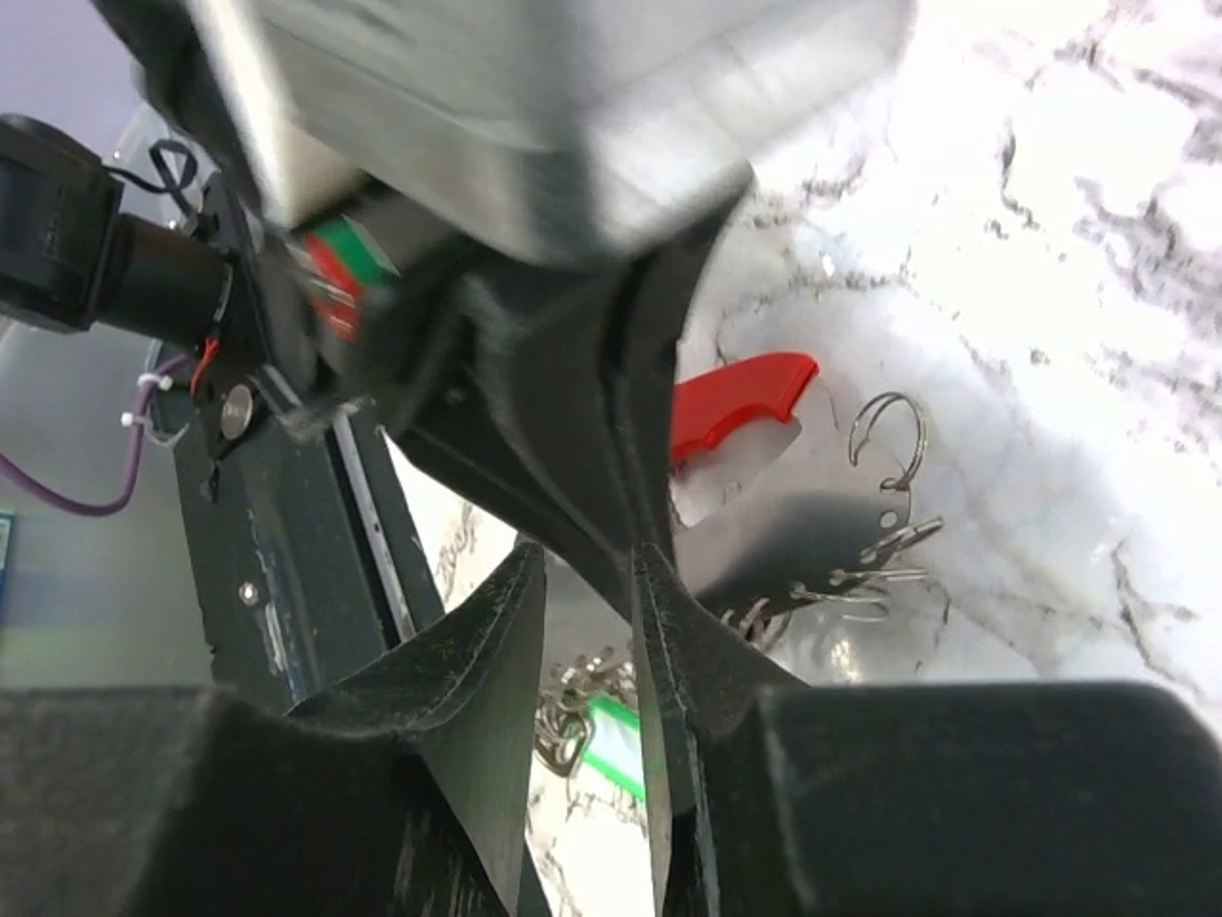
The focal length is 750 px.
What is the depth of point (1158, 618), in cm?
16.3
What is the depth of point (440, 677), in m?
0.083
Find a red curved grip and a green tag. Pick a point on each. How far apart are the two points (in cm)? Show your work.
Red curved grip: pixel (760, 386), depth ≈ 22.0 cm
Green tag: pixel (613, 753), depth ≈ 23.8 cm
Offset in the image plane ≈ 12.2 cm
Depth offset = 23.8 - 22.0 = 1.8 cm
Straight-line distance = √(offset in the image plane² + depth offset²) = √(12.2² + 1.8²) = 12.3 cm
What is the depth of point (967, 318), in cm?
19.9
